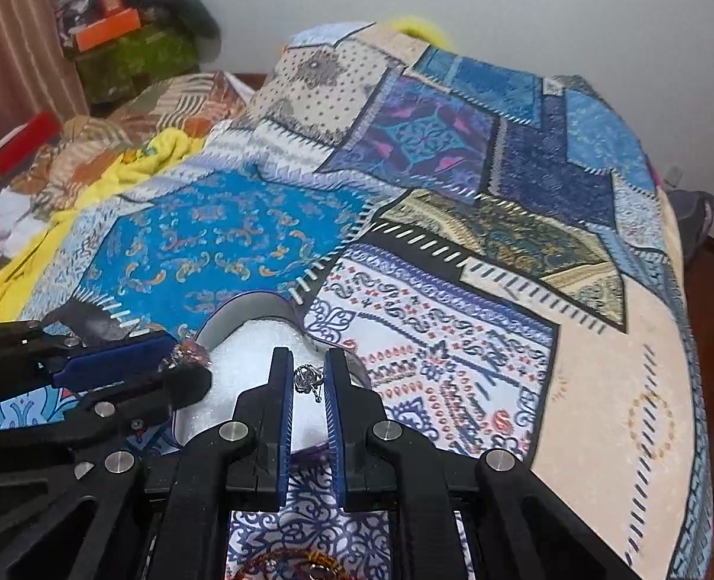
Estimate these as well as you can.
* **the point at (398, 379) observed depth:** 20.9 centimetres
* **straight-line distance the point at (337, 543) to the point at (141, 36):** 172.1 centimetres
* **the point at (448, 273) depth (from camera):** 26.4 centimetres
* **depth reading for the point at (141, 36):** 105.4 centimetres
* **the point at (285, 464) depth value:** 7.5 centimetres
